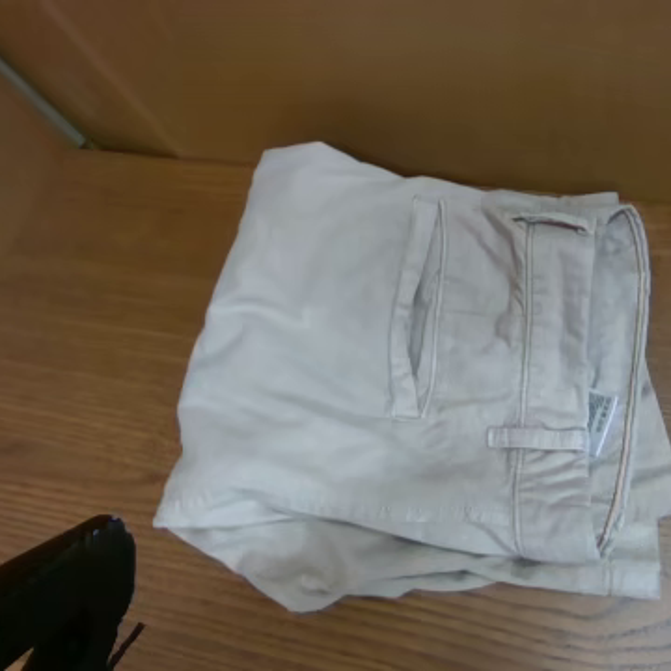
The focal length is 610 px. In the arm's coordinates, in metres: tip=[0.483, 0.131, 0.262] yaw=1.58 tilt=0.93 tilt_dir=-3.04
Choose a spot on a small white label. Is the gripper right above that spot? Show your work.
Small white label: pixel (601, 403)
Spot straight below the gripper: (477, 618)
Offset right in the picture ≈ 0.075 m
Offset up in the picture ≈ 0.112 m
Picture right, in the arm's axes = (cos(yaw), sin(yaw)) = (cos(1.58), sin(1.58)) = (-0.009, 1.000)
Picture up, in the arm's axes = (-sin(yaw), cos(yaw)) = (-1.000, -0.009)
Move = offset right × picture right + offset up × picture up = 0.075 × (-0.009, 1.000) + 0.112 × (-1.000, -0.009) = (-0.113, 0.074) m
Target = tip + move = (0.483, 0.131) + (-0.113, 0.074) = (0.370, 0.205) m
Length of the move = √((-0.113)² + 0.074²) = 0.135 m
Lined up (within 0.02 m)? 0.135 ≥ 0.02, so no
